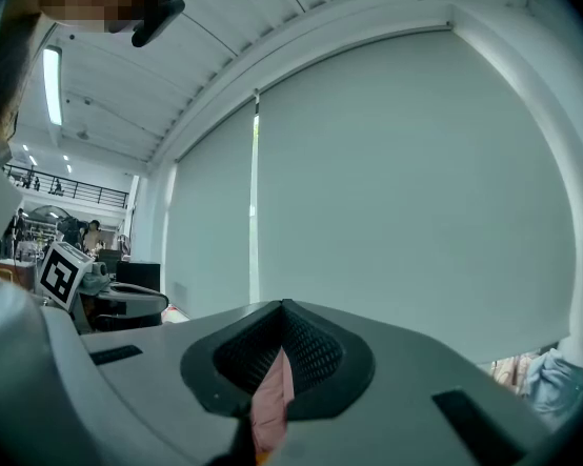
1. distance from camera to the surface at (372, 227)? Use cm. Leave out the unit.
65.1
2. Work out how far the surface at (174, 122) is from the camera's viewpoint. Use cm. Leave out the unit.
156.4
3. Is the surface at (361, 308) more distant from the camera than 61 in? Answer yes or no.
no
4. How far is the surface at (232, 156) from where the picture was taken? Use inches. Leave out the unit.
47.2
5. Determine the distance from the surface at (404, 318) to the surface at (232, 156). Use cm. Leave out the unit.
153.7
